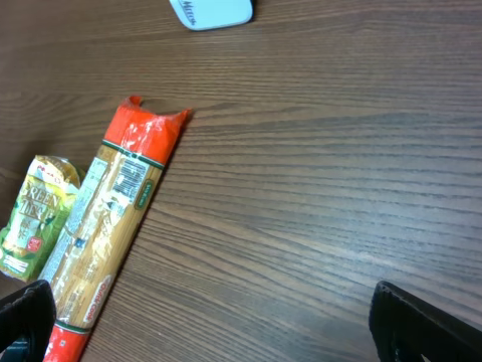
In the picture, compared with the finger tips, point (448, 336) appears lower.
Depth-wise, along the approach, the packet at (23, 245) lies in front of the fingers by 21.0 centimeters.
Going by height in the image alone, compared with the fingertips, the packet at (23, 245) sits higher.
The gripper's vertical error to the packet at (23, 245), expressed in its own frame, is 13.6 centimeters down.
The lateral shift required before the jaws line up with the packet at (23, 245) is 20.1 centimeters to the left.
